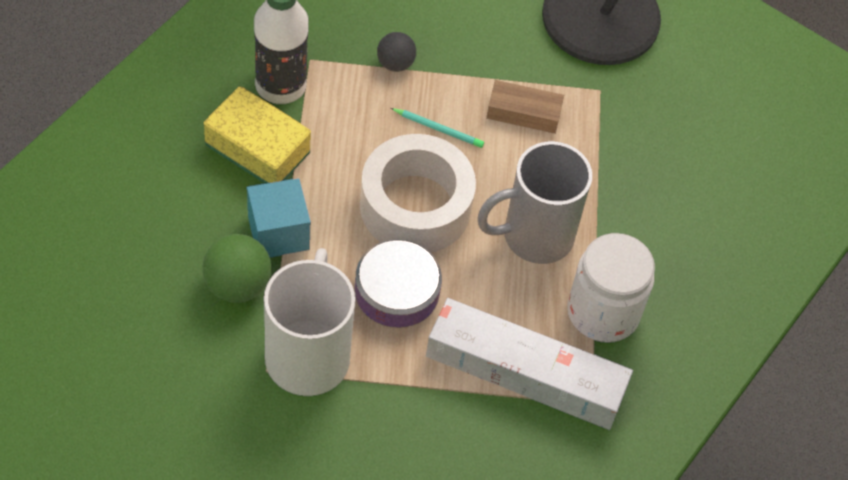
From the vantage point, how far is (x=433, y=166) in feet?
5.819

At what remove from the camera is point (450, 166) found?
1.749 metres

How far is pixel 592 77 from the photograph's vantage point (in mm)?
1884

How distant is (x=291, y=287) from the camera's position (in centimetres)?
162.7

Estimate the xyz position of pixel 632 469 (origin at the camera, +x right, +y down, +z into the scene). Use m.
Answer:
(0.198, 0.217, 1.640)

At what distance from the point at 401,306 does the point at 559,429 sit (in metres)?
0.192

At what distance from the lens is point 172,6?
2.802 meters

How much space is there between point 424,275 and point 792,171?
43.0 centimetres

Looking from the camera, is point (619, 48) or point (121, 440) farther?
point (619, 48)

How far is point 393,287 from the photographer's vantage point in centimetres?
168.2

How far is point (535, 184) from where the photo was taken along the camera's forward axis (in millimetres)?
1751

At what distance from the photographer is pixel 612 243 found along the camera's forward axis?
65.18 inches

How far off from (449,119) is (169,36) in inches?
12.51

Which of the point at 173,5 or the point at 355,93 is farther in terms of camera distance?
the point at 173,5

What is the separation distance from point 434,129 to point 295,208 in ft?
0.669

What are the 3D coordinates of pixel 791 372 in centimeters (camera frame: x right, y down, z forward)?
(53.7, 19.4, 252.8)

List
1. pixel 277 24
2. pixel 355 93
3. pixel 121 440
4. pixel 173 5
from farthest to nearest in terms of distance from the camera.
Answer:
pixel 173 5 > pixel 355 93 > pixel 277 24 > pixel 121 440
